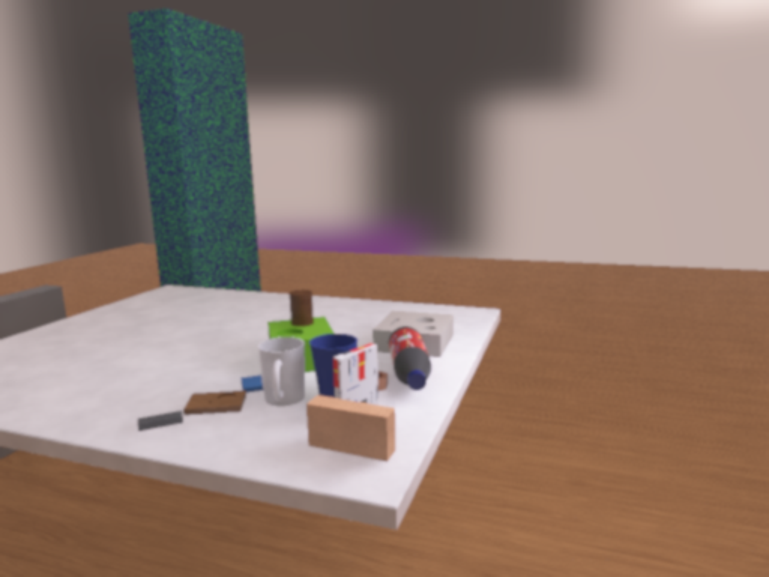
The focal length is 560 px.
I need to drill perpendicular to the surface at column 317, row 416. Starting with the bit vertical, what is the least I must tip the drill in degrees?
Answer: 90°
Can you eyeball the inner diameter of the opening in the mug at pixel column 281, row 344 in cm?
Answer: 7 centimeters
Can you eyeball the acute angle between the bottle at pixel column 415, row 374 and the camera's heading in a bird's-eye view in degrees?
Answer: 3°
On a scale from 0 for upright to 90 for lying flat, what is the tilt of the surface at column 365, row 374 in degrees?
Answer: 0°
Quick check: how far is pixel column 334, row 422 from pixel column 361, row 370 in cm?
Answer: 12 centimeters
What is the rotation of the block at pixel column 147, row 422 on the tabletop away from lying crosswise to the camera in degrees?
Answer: 23°
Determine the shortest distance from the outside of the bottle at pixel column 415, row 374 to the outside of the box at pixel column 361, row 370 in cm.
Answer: 5 centimeters
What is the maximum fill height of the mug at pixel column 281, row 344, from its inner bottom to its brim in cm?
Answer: 9 centimeters
